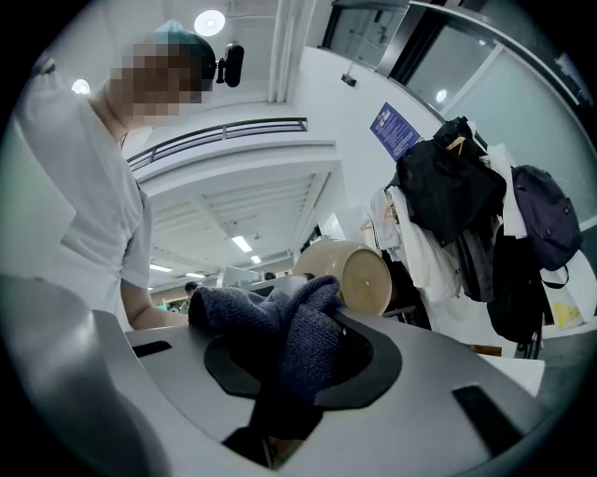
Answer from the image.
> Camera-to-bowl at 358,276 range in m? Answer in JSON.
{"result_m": 0.12}
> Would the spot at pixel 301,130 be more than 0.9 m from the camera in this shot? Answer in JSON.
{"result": true}
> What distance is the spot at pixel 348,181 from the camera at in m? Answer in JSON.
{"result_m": 1.62}
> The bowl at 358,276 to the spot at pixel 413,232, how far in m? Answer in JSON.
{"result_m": 0.74}
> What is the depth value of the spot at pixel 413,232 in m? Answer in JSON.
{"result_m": 0.64}
